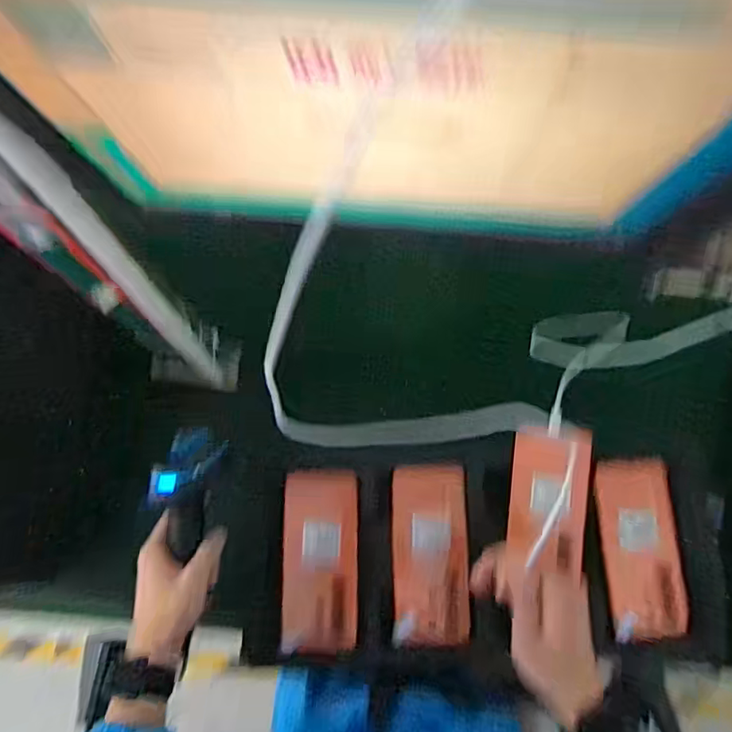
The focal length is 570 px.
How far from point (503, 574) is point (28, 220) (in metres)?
0.452

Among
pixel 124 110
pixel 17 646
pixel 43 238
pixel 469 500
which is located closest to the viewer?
pixel 124 110

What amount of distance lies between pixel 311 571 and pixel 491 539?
19.1 centimetres

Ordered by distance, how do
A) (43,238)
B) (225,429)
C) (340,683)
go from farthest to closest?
(225,429), (340,683), (43,238)

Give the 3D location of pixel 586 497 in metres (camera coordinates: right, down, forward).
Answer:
(0.231, 0.138, 0.601)

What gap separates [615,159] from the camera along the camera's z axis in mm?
303

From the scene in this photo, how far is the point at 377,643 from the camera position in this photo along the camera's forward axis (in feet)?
1.893

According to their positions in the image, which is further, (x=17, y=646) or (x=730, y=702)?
(x=17, y=646)

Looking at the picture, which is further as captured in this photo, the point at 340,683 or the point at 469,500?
the point at 469,500

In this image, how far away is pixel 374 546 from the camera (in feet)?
1.995

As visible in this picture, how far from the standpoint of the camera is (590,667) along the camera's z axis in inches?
17.34

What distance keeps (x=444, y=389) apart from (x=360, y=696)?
313mm

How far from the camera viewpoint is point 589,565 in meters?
0.602

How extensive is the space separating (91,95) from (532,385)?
0.481 meters

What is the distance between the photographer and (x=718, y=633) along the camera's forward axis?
0.736 metres

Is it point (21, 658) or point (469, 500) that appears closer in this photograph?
point (469, 500)

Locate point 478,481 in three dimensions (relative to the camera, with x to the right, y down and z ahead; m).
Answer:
(0.121, 0.124, 0.614)

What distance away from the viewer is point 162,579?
20.21 inches

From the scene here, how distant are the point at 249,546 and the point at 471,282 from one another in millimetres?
389

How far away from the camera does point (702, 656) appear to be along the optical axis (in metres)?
0.739

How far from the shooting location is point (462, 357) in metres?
0.608

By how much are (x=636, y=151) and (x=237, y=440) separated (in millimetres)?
521

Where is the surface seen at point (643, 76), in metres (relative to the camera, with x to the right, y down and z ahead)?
(0.122, -0.127, 0.252)
